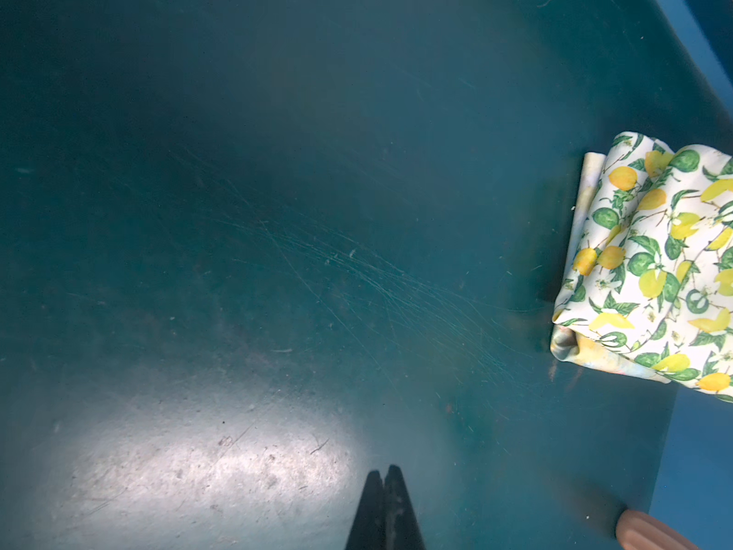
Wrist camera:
Work out how far the point at <146, 221> is from the camera's viewpoint. Answer in cm. Round it. Answer: The camera sees the point at <146, 221> at a depth of 16 cm.
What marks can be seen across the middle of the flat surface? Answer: There are many thin, light scratches running across it.
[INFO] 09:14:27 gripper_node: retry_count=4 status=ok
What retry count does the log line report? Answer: The log line reports a retry count of 4.
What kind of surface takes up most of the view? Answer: It is a dark teal, scuffed flat surface.
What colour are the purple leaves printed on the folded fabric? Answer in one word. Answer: Green
camera to the spot at <703, 285> distance pls
Answer in cm. Round it. Answer: Seen from the camera, the spot at <703, 285> lies at a depth of 25 cm.
